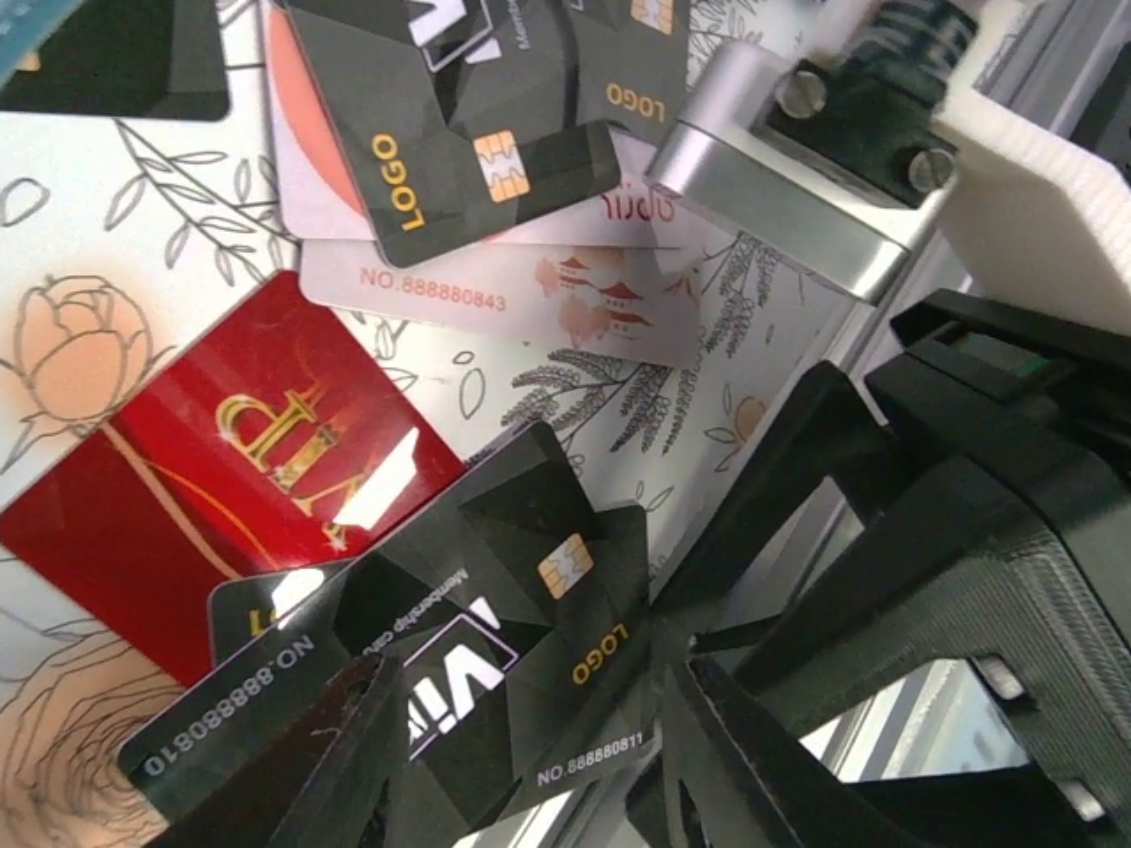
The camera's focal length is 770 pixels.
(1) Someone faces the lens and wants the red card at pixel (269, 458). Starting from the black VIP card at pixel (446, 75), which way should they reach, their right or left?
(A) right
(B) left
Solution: A
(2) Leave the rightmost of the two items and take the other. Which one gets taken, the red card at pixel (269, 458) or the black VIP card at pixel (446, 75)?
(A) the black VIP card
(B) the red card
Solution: B
